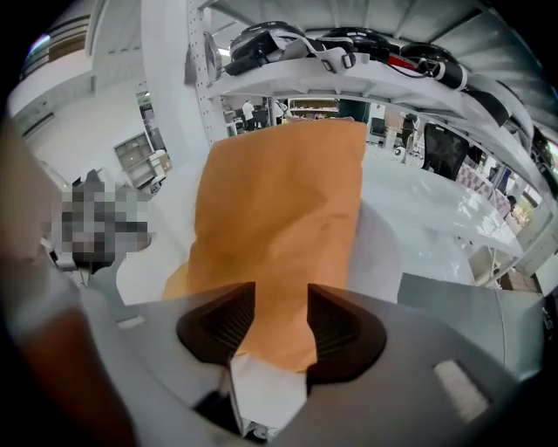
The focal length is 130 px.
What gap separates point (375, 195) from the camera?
0.393 m

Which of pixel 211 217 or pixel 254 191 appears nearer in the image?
pixel 254 191

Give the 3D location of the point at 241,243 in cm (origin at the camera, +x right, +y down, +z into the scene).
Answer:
(-6.7, 3.8, 21.2)

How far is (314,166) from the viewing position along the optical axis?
18.5 cm

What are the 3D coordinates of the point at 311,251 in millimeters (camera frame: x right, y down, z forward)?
(43, 44, 179)

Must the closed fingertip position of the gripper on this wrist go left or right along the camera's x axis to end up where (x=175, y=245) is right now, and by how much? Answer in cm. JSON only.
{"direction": "left", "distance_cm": 30.9}

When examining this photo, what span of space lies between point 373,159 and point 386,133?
406.0cm

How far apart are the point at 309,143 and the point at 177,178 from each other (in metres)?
0.455

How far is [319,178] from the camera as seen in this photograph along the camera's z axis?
181 mm

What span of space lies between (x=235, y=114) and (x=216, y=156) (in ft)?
15.872

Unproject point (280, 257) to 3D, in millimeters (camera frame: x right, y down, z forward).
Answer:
(-1, 53, 180)

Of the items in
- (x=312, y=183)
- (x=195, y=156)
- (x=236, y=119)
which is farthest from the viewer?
(x=236, y=119)

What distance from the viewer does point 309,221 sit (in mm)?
178

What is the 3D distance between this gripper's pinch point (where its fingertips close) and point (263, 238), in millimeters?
95

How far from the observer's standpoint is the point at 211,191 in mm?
266

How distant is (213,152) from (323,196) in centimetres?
30.2

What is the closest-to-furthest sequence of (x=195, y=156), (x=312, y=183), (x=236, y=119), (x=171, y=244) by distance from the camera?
(x=312, y=183)
(x=171, y=244)
(x=195, y=156)
(x=236, y=119)

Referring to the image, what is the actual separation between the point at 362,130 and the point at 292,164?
0.158 metres

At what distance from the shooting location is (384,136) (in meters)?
3.114

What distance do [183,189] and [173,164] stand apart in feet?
0.989

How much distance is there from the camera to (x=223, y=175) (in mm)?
255

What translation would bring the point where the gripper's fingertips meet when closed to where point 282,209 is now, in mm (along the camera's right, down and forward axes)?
(8, -68, 86)

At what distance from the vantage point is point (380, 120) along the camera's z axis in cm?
288.3

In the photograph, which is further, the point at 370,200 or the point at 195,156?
the point at 195,156

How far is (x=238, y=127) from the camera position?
3825mm

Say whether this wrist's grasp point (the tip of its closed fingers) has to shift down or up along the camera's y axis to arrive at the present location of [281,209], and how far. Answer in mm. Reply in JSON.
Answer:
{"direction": "up", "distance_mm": 70}
